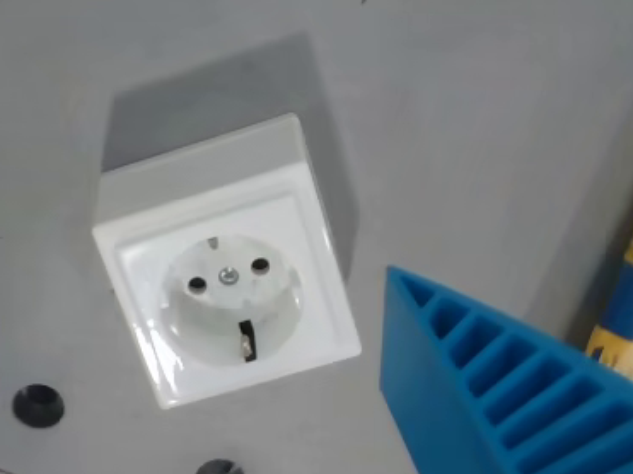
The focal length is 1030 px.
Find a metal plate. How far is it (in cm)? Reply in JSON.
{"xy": [504, 26], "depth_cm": 30.1}
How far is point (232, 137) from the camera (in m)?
0.31
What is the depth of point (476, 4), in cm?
29.8
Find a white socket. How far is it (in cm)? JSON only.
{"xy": [212, 237], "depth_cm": 27.9}
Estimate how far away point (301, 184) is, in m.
0.27
